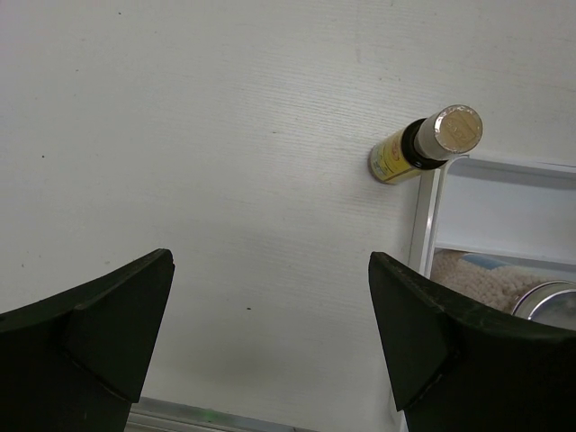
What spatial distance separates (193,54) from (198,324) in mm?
274

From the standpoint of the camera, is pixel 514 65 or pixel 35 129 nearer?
pixel 514 65

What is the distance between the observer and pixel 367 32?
345 mm

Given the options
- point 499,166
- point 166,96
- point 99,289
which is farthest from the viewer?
point 166,96

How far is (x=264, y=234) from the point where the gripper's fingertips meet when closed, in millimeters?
207

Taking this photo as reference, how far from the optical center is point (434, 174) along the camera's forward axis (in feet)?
1.009

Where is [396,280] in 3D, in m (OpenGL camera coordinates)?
(0.036, -0.019, -0.111)

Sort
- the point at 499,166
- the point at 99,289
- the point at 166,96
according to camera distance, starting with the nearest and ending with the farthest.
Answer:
the point at 99,289
the point at 499,166
the point at 166,96

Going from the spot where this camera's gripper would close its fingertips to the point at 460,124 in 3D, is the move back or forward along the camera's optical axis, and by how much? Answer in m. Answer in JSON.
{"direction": "forward", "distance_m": 0.048}

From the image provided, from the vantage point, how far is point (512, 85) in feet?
1.116

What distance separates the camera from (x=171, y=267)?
154 mm

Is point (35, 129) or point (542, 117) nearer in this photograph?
point (542, 117)

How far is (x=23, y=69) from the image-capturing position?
362mm

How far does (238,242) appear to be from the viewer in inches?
14.10

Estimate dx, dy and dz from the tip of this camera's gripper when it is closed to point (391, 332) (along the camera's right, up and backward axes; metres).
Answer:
(0.042, -0.021, 0.033)

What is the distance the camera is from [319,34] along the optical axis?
347mm

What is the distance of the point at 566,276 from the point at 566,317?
19.0 cm

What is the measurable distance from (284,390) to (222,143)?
259 mm

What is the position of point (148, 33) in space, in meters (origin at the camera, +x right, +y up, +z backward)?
(-0.135, 0.188, -0.355)

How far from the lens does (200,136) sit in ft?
1.167

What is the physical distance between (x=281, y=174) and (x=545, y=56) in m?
0.280

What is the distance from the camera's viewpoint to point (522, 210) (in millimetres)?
337

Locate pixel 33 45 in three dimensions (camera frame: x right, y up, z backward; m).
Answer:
(-0.256, 0.180, -0.361)

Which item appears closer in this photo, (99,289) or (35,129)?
(99,289)

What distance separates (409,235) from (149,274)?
0.284 m

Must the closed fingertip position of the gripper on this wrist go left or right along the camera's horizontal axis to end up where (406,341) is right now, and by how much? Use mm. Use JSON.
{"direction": "right", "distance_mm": 42}

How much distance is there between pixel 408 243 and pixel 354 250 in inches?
2.12
